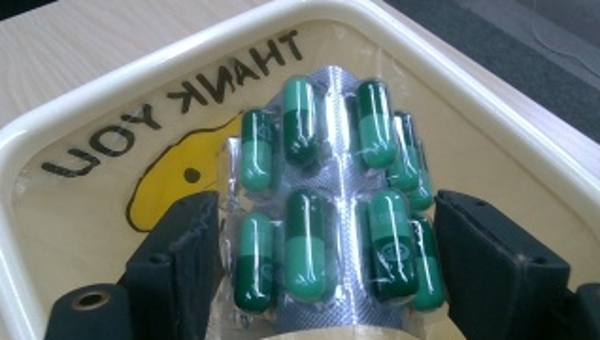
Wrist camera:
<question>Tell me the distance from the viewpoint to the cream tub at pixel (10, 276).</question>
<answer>About 9.9 centimetres.</answer>
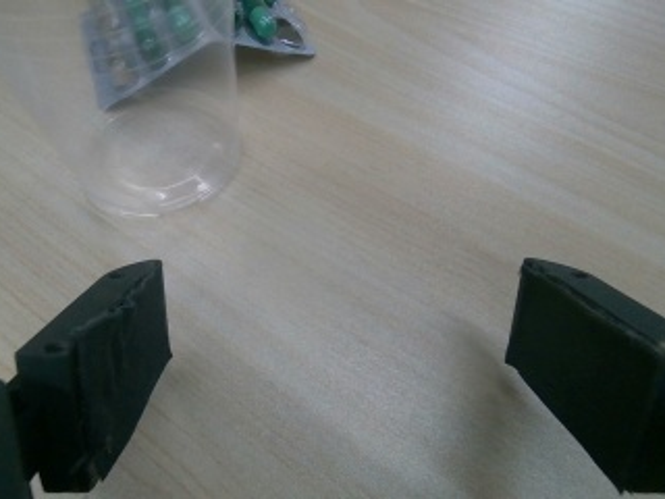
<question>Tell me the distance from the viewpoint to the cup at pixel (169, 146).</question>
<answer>About 13.8 centimetres.</answer>
